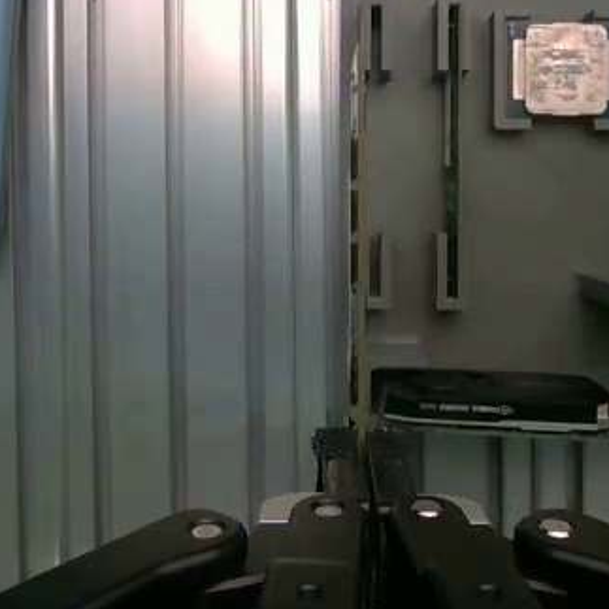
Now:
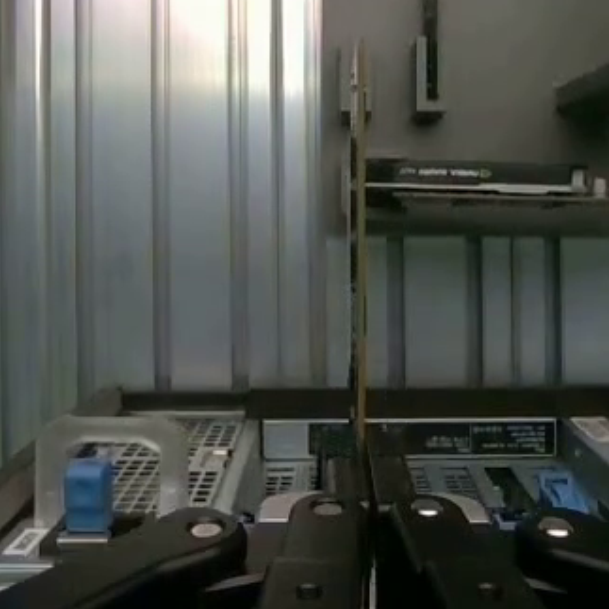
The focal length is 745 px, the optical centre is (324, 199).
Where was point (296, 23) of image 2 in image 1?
[314, 202]
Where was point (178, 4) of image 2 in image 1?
[193, 183]
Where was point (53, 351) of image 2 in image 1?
[71, 532]
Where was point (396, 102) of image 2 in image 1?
[416, 289]
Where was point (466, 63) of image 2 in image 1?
[488, 248]
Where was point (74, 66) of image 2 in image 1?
[89, 246]
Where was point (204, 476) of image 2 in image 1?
out of view
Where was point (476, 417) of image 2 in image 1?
out of view
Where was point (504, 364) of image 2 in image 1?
hidden
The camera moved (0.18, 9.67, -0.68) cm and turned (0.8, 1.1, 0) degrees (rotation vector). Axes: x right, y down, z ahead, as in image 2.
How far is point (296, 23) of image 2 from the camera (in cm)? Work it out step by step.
Match in image 1: (314, 202)
Lens distortion: small
Without the rotation = (314, 202) rotated by (-0.8, -1.1, 0) degrees = (300, 212)
Parallax in y = 212 - 23 = 189 px
Pixels from centre = 212 - 199 = 13 px
Depth = (focal length * move down - pixels from centre * move ahead) / parallax = (745 * 9.67 - 13 * (-0.68)) / 189 = (7204.15 - (-8.84)) / 189 = 7212.99 / 189 = 38.2 cm
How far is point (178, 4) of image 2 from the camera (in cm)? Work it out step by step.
Match in image 1: (193, 183)
Lens distortion: small
Without the rotation = (193, 183) rotated by (-0.8, -1.1, 0) degrees = (178, 193)
Parallax in y = 193 - 4 = 189 px
Pixels from centre = 193 - 199 = -6 px
Depth = (focal length * move down - pixels from centre * move ahead) / parallax = (745 * 9.67 - (-6) * (-0.68)) / 189 = (7204.15 - 4.08) / 189 = 7200.07 / 189 = 38.1 cm
